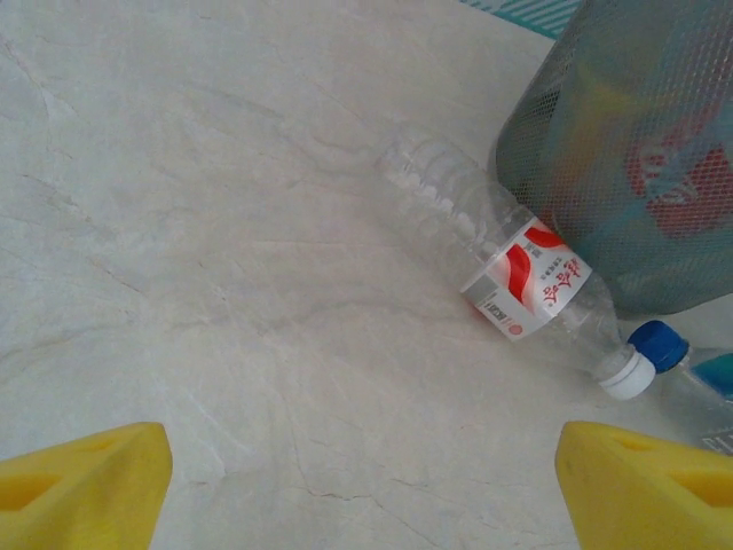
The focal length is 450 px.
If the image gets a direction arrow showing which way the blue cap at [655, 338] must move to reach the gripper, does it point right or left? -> left
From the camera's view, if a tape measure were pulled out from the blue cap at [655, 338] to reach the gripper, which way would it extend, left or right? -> left
